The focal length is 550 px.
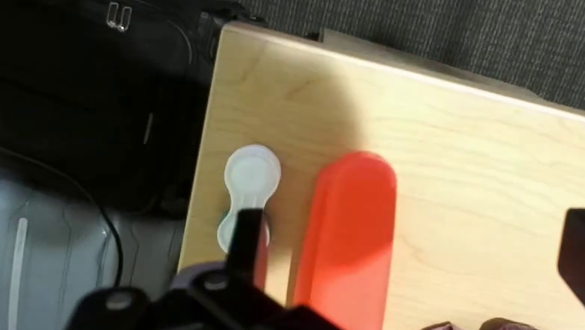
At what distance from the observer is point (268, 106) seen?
0.997 ft

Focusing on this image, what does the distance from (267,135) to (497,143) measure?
0.128m

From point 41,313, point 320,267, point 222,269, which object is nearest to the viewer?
point 222,269

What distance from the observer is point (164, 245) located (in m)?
1.020

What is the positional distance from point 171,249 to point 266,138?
767 millimetres

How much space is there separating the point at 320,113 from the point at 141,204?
0.719 m

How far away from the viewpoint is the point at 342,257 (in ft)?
0.882

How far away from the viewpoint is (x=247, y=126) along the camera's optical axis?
1.012ft

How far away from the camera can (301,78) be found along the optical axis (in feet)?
0.976

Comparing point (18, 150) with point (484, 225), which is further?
point (18, 150)

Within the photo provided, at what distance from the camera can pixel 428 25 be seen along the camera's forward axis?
1.074 m

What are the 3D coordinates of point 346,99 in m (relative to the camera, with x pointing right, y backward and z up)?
(0.030, -0.299, 0.036)

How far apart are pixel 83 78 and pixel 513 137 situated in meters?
0.751

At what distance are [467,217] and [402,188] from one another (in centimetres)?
4.3

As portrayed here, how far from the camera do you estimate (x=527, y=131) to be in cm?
29.7

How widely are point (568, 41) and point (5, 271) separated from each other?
115.9 centimetres

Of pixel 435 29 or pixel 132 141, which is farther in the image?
pixel 435 29

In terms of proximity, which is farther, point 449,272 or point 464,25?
point 464,25

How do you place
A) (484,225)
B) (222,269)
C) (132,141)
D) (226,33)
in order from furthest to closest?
(132,141), (484,225), (226,33), (222,269)

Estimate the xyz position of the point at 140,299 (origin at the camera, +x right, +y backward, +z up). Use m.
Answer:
(-0.030, -0.108, -0.027)

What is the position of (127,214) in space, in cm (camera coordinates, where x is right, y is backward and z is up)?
(-29.4, -98.9, -8.9)

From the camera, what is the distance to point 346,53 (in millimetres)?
296

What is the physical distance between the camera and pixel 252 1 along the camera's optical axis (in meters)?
1.075
